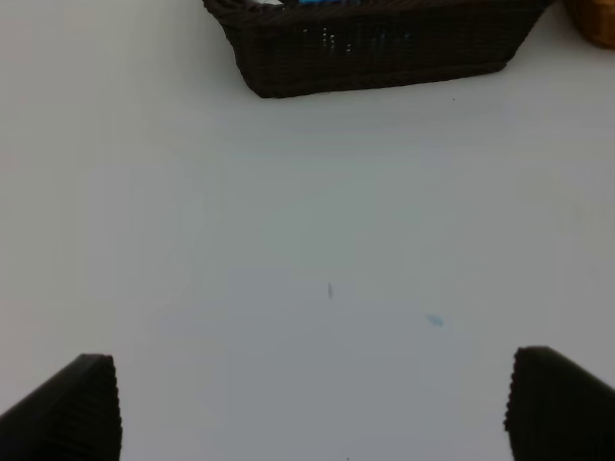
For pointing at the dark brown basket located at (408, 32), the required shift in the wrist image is up.
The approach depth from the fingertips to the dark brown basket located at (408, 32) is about 38.4 cm.
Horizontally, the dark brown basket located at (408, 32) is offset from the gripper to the right.
